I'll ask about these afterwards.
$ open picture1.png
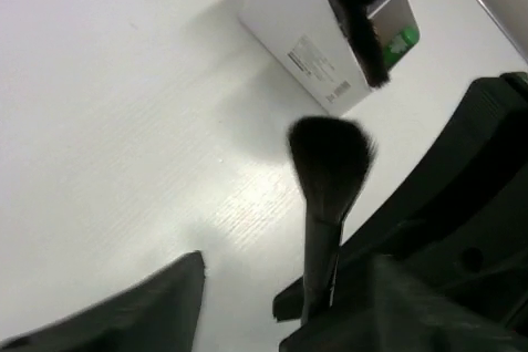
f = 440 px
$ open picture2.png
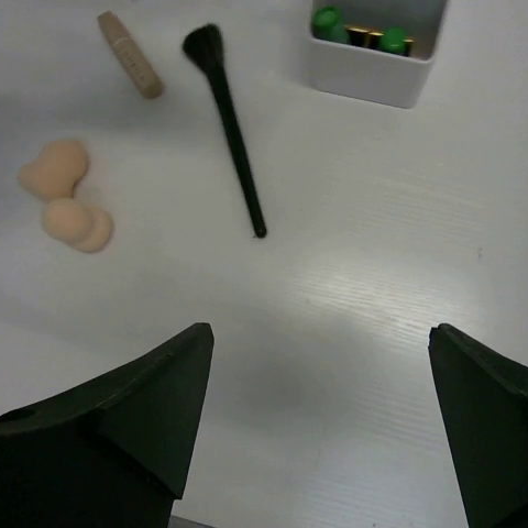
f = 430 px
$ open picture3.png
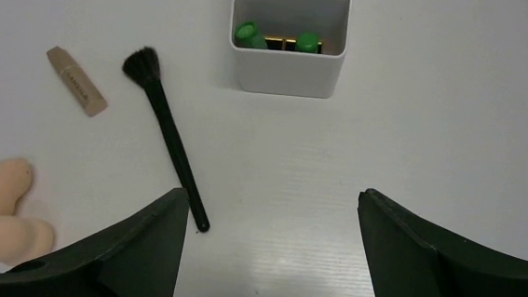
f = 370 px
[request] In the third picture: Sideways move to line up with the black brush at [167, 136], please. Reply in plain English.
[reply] 3.8 inches to the left.
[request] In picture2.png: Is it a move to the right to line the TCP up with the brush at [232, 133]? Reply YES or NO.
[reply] NO
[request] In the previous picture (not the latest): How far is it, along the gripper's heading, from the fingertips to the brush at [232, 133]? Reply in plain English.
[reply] 9.4 inches in the pointing direction.
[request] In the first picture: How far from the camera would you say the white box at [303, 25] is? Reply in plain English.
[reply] 14.6 inches from the camera.
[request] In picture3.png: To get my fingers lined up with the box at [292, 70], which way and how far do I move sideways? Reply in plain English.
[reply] Roughly 0.6 inches to the right for the box at [292, 70].
